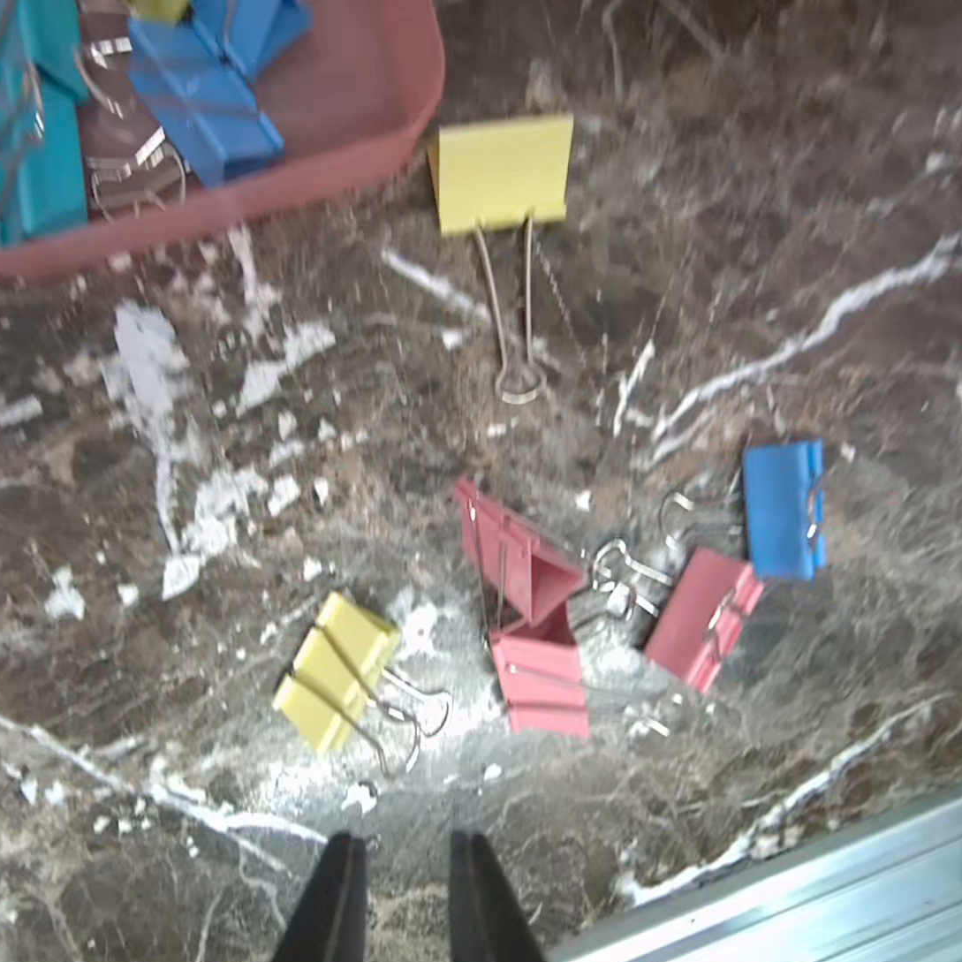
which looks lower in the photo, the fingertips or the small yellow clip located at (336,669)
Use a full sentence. The fingertips are lower in the photo.
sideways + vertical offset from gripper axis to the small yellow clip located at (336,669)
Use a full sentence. The sideways and vertical offset from the gripper's axis to the small yellow clip located at (336,669) is 2.9 cm left and 6.6 cm down.
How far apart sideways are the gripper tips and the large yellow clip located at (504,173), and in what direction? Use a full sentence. In the left-right direction, the large yellow clip located at (504,173) is displaced from the claw by 3.7 cm right.
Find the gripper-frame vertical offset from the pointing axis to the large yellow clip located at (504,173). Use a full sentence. The gripper's vertical error to the large yellow clip located at (504,173), expressed in its own frame, is 9.9 cm up.
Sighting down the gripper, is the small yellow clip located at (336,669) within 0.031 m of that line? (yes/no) no
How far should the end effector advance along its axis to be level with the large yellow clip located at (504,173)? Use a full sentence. Only counting the approach direction, the large yellow clip located at (504,173) is forward of the fingertip plane by 19.4 cm.
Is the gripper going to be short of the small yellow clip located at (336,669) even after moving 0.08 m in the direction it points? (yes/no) yes
